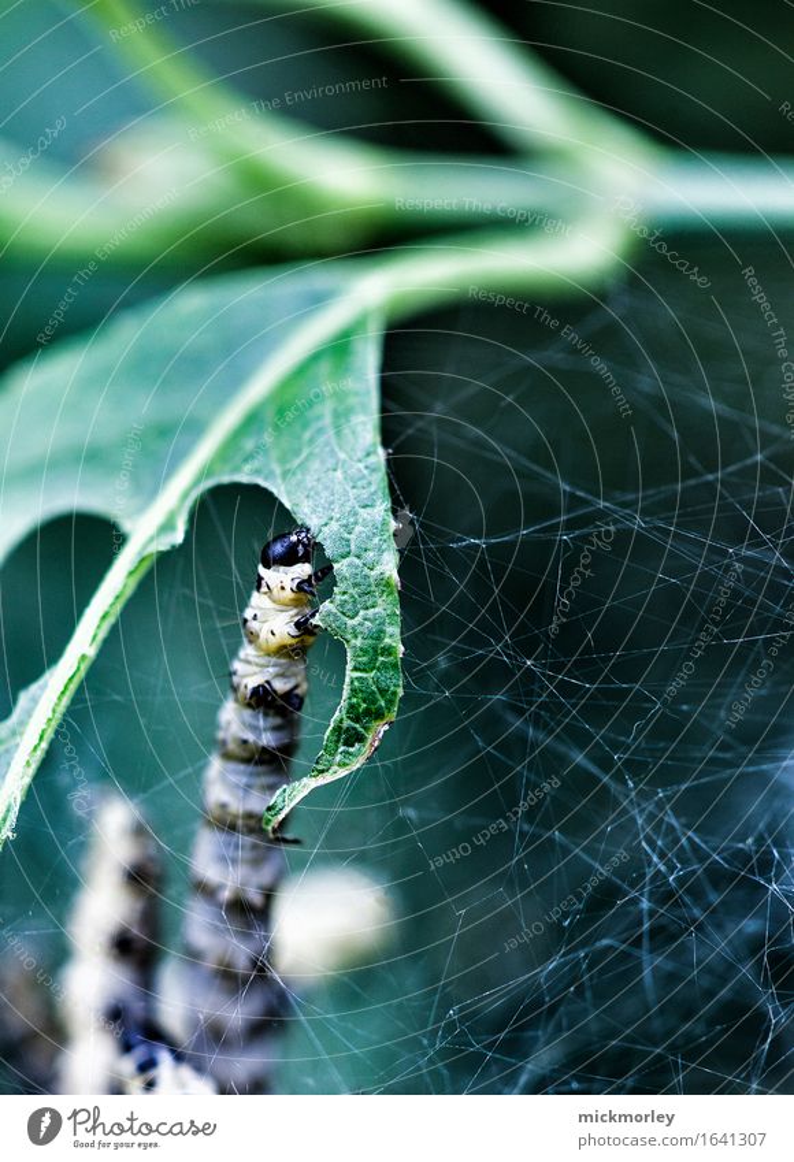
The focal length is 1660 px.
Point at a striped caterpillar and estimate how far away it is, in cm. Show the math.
Location: (229, 890)
Opposite edges: (151, 1091), (307, 533)
Span in the image = sqrt((307 - 151)^2 + (1091 - 533)^2) = 579 px
Physical span: about 1.8 cm
Depth = focal length * physical span / span in the image = 1660 * 1.8 / 579 = 5.2 cm
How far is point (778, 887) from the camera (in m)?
0.05
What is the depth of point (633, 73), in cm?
5.7
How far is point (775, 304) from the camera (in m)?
0.06
